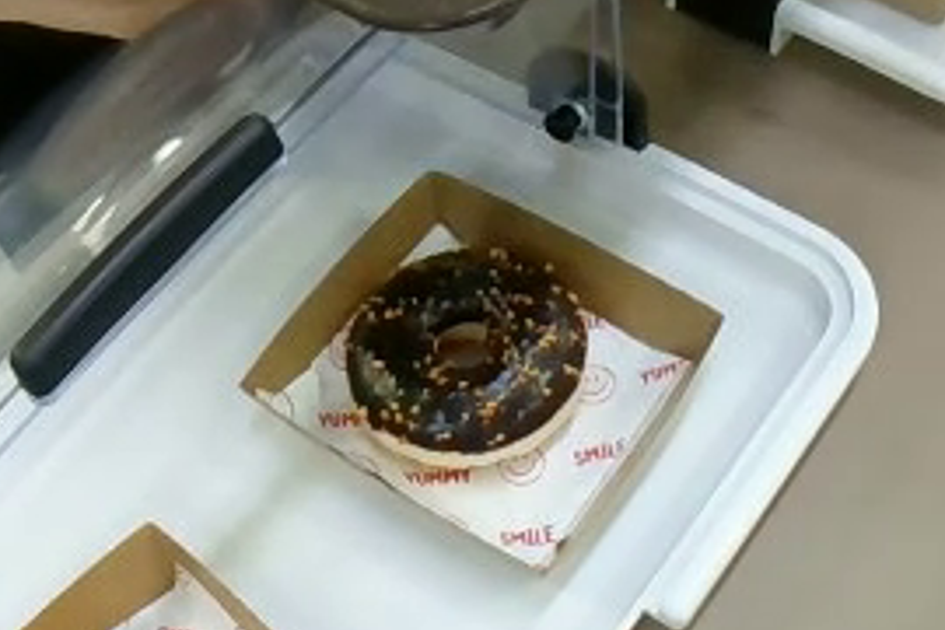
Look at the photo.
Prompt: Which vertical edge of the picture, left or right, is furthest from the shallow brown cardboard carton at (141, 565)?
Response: Right

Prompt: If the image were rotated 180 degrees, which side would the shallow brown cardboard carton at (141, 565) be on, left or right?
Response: Right

